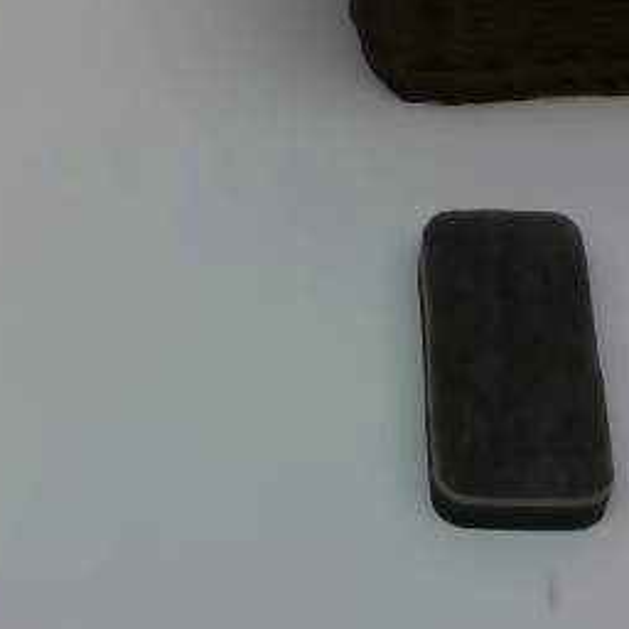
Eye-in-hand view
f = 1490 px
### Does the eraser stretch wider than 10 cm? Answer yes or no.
No

